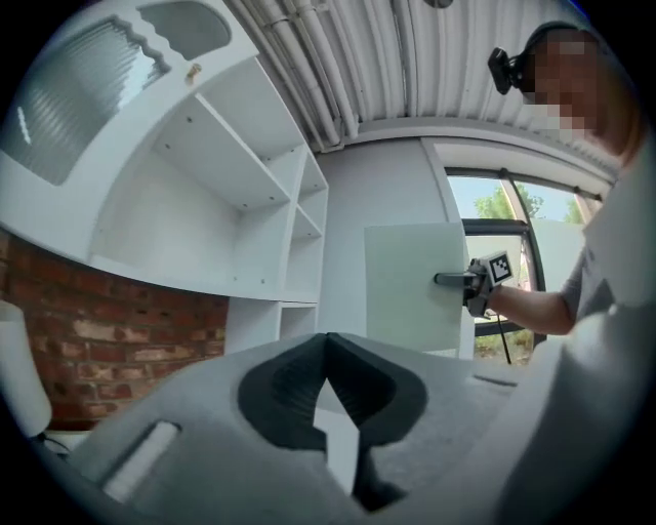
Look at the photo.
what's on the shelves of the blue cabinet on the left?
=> the cabinet is white, not blue, and its open shelves look empty.
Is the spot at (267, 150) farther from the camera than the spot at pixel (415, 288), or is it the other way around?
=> The spot at (267, 150) is deeper.
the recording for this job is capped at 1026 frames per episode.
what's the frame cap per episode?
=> 1026 frames
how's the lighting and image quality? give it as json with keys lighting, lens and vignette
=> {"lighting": "daylight from the window", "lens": "wide fisheye", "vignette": "dark corners"}
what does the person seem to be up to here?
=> opening or closing a cabinet door
